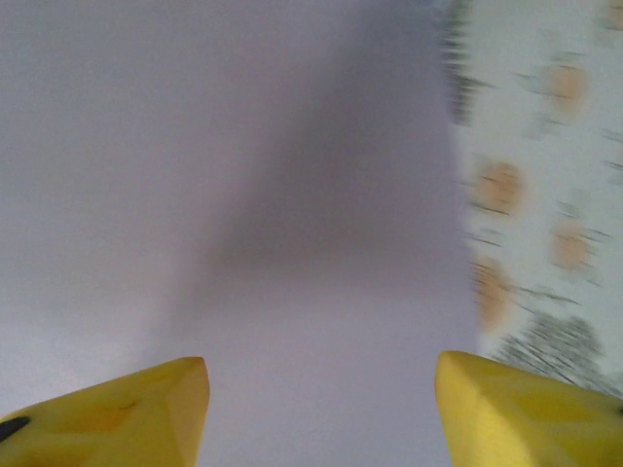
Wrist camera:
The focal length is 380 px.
<question>What's the camera depth reading for the surface at 328,220? (in centimeters) Tell me briefly.</question>
<answer>Close to 12.4 cm.</answer>
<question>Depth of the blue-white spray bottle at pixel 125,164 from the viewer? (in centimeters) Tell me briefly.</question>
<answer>I can't see the blue-white spray bottle here.</answer>
<question>From the viewpoint of this shot, is the surface at 355,22 under 6 cm away? True or false?</question>
<answer>False.</answer>
